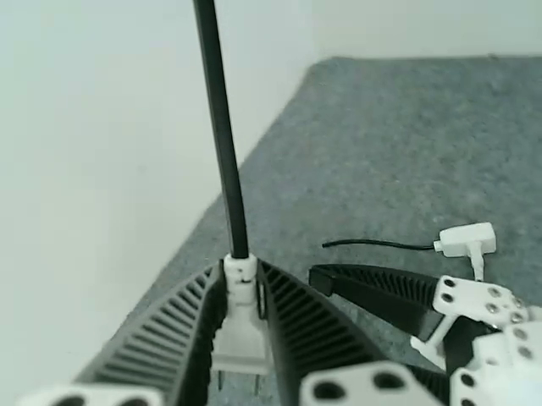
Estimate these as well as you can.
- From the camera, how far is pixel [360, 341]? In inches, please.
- 3.4 in
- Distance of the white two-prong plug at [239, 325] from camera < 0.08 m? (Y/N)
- N
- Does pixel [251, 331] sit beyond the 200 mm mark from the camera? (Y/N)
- N
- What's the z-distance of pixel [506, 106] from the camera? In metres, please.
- 0.516 m
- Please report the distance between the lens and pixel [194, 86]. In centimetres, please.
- 52.9 cm
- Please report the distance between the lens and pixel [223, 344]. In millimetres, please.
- 126 mm
